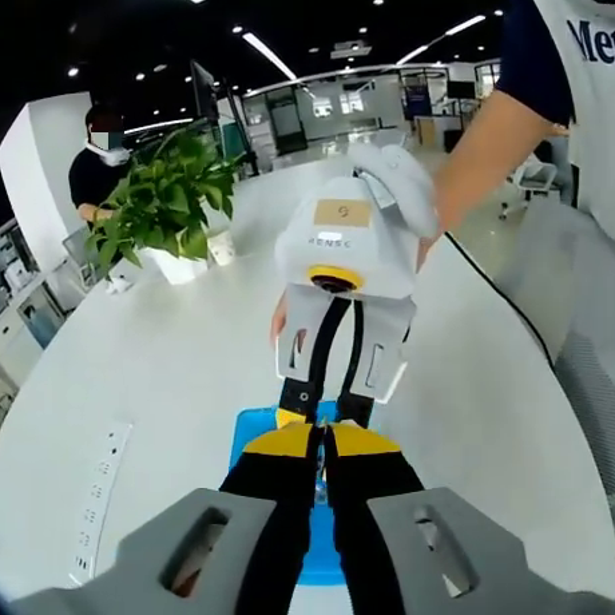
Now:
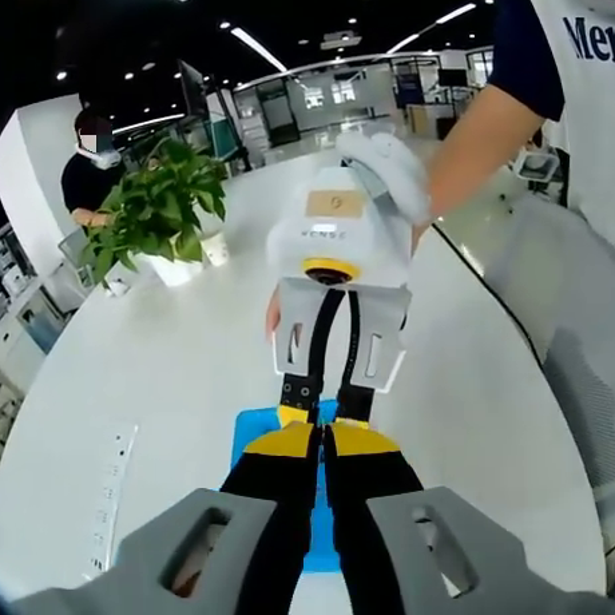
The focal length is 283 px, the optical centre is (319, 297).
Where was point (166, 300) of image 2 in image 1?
[169, 298]
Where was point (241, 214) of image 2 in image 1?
[248, 217]
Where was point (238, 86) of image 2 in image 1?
[248, 92]
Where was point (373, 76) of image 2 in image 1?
[382, 87]
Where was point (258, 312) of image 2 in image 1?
[263, 314]
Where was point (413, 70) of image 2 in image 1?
[422, 81]
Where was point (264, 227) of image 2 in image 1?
[270, 231]
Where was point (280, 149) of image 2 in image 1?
[287, 156]
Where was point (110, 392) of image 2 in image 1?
[106, 387]
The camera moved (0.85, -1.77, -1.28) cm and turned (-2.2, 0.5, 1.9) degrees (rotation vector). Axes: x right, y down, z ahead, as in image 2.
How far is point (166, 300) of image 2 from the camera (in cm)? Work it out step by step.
In image 1: (169, 298)
Lens distortion: too large to triangulate
Estimated depth ≈ 61.0 cm
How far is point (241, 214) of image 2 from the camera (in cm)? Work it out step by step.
In image 1: (248, 217)
Lens distortion: small
Without the rotation = (248, 217) rotated by (2.2, -0.5, -1.9) degrees = (242, 207)
Shift in y = 207 - 214 = -7 px, too small to triangulate
Estimated depth ≈ 94.9 cm
